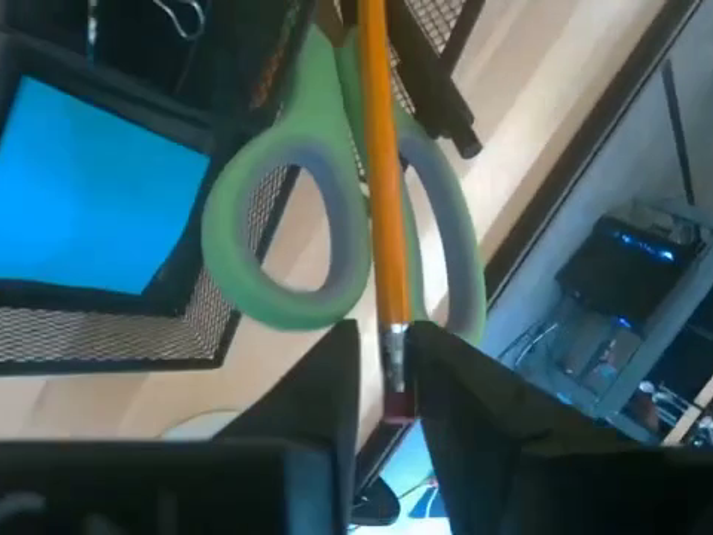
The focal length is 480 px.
The distance between the lens and point x=580, y=281 is 247.1 centimetres.
The z-distance from the camera to point x=173, y=416 is 28.0 centimetres.
From the viewpoint of this photo, point x=593, y=103 is 41.8 centimetres away.
The camera is separated from point x=284, y=422 by 6.2 centimetres.
The distance between the lens and point x=293, y=214 is 26.7 centimetres.
